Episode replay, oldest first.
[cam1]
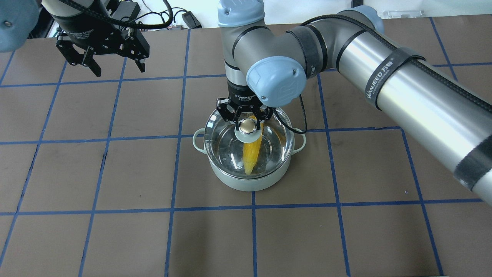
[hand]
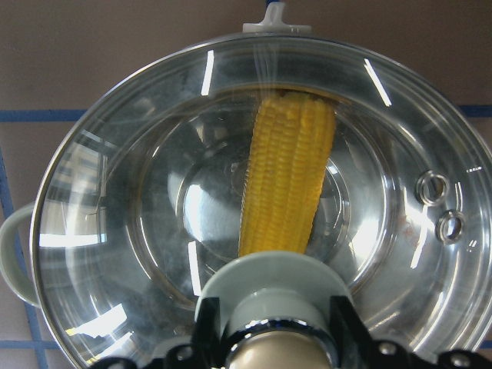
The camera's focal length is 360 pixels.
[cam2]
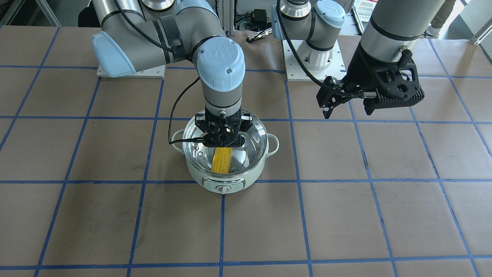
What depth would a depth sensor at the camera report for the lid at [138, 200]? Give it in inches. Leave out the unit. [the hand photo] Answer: 9.3
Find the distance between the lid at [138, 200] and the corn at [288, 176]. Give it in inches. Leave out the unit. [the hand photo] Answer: 3.9
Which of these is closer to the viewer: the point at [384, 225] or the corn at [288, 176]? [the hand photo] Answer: corn at [288, 176]
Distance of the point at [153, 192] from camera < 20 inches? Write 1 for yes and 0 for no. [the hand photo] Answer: 1
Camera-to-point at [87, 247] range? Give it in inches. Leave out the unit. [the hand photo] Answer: 7.7
